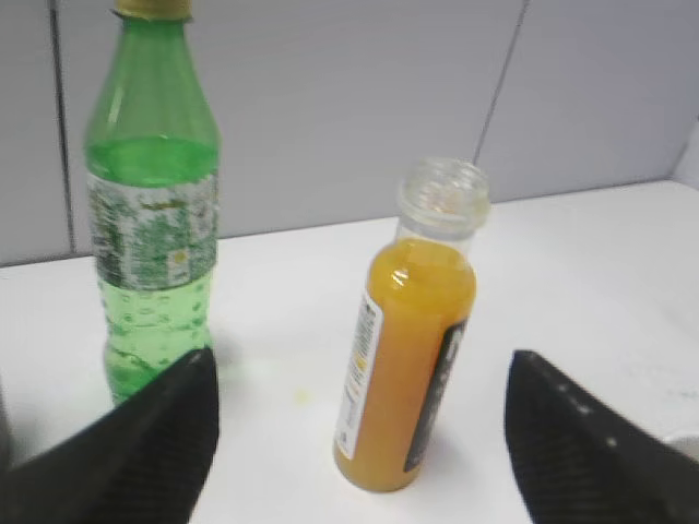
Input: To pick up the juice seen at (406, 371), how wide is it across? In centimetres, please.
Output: roughly 4.9 centimetres
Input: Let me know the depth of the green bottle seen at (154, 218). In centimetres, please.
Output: Looks like 25.6 centimetres.
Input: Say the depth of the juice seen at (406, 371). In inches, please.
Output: Roughly 9.8 inches.
